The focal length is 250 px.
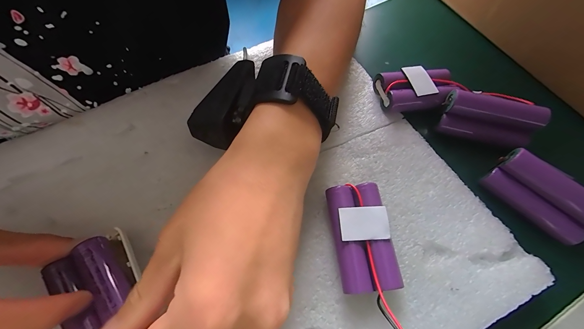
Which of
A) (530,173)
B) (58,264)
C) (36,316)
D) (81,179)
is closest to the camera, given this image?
(36,316)

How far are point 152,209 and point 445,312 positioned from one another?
0.677 feet

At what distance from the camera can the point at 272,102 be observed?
0.141 m

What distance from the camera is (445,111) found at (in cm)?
19.7

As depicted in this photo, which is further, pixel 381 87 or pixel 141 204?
pixel 381 87

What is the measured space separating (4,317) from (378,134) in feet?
0.742

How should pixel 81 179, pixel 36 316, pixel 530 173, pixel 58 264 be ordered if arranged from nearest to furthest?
pixel 36 316 < pixel 58 264 < pixel 530 173 < pixel 81 179

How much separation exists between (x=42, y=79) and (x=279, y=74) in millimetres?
195

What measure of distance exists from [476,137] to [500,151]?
0.020 m

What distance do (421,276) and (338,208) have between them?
68mm

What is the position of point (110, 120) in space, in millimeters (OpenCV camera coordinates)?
(-154, -37, 209)

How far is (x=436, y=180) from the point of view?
182mm

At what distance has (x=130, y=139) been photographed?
202mm

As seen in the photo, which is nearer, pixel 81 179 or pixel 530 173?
pixel 530 173

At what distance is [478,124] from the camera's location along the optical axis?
194 millimetres

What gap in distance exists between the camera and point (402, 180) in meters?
0.184

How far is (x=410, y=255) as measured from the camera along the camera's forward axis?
0.531ft

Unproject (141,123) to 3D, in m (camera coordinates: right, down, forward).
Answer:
(-0.127, -0.035, 0.207)

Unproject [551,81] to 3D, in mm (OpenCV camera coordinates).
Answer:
(253, -81, 239)

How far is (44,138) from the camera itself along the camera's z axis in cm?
20.1

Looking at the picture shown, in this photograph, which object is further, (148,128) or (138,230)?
(148,128)

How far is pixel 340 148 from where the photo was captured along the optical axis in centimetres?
19.5

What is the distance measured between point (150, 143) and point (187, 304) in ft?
0.491
